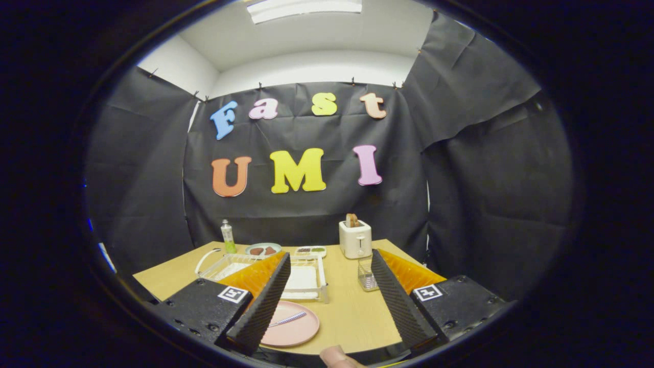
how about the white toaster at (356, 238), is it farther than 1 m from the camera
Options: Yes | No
No
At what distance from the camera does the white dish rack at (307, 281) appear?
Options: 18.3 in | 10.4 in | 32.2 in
18.3 in
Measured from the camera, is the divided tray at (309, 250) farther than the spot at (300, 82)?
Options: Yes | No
No
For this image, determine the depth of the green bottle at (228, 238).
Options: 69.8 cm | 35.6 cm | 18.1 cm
69.8 cm
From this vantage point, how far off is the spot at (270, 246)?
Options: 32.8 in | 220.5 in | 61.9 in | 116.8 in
32.8 in
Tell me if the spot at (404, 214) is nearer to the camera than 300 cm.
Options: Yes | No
Yes
